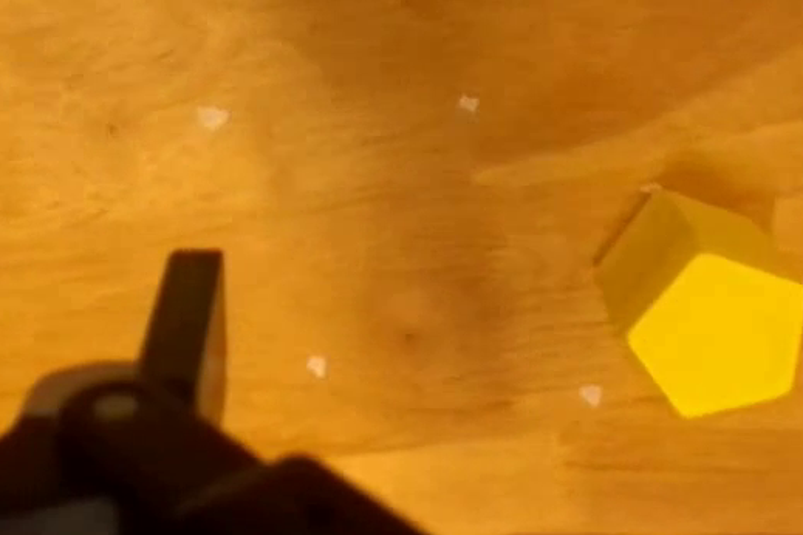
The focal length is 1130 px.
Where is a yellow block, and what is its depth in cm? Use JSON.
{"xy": [706, 296], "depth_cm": 24.3}
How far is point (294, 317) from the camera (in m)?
0.29
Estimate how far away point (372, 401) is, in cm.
29.9
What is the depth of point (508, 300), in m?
0.29
